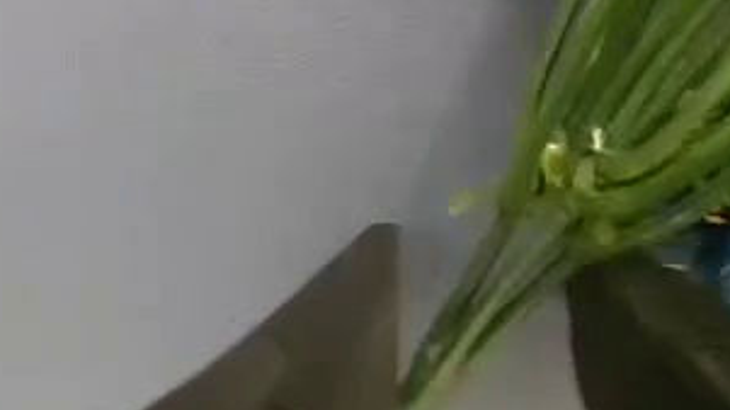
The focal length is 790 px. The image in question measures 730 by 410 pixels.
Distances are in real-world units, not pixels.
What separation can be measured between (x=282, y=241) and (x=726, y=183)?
56mm

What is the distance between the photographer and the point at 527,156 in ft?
0.27

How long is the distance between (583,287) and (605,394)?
12 mm

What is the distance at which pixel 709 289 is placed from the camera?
8.2 centimetres

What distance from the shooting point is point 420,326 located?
0.347 ft

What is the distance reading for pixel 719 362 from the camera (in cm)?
6.6

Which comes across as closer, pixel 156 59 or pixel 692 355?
pixel 692 355

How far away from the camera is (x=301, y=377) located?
0.07 metres

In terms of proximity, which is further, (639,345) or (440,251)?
(440,251)

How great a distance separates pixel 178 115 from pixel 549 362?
0.06 metres

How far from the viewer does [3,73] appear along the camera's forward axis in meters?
0.10

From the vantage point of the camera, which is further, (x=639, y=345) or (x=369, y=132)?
(x=369, y=132)

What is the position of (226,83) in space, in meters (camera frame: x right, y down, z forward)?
(-0.018, -0.016, 0.102)

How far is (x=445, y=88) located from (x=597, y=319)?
0.111ft

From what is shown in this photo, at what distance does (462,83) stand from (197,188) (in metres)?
0.04

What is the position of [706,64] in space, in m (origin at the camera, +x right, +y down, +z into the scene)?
(0.034, -0.014, 0.074)

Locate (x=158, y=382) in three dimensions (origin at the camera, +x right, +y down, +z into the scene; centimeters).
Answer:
(-2.8, 2.4, 11.2)

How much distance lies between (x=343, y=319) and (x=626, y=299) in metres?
0.03

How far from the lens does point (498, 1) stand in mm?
97

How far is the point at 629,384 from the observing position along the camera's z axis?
8.1 cm

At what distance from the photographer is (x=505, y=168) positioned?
0.330ft
